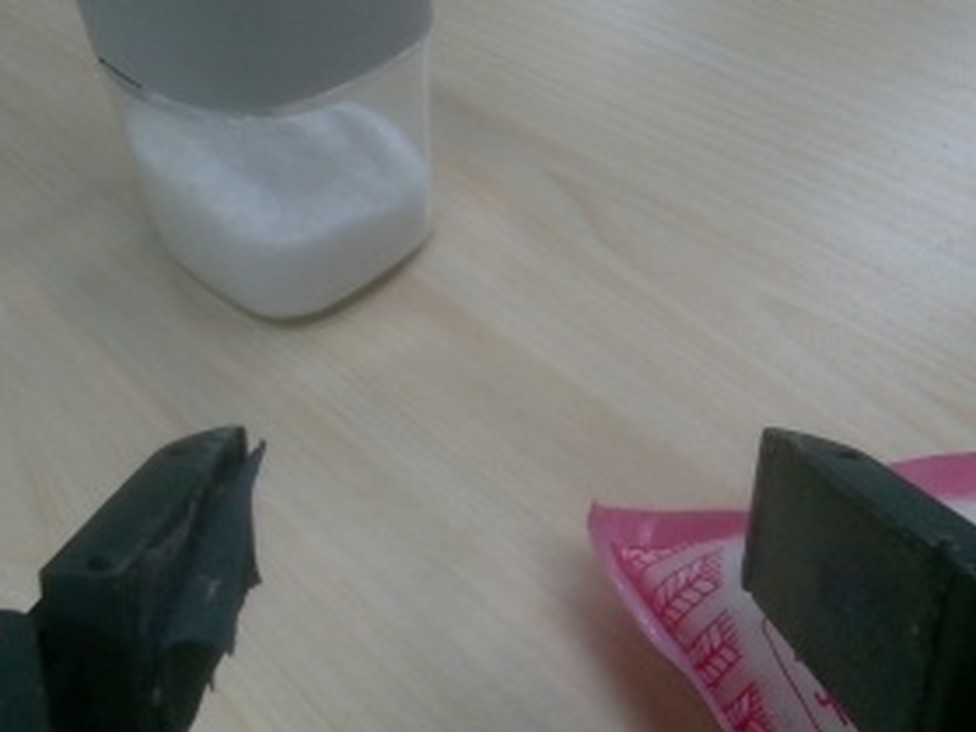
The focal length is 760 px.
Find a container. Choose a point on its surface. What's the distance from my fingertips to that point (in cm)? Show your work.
Where the fingertips would meet: at (489, 464), depth ≈ 11.2 cm
Container: at (274, 194), depth ≈ 19.1 cm
Ahead = object depth - fingertip depth = 19.1 - 11.2 = 7.9 cm
Right of the fingertips ≈ -4.8 cm
Down from the fingertips ≈ -6.3 cm
Straight-line distance = sqrt(ahead^2 + right^2 + down^2) = sqrt(7.9^2 + (-4.8)^2 + (-6.3)^2) = 11.2 cm
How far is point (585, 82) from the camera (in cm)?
29.7
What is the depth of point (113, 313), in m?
0.225
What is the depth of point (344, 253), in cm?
21.0
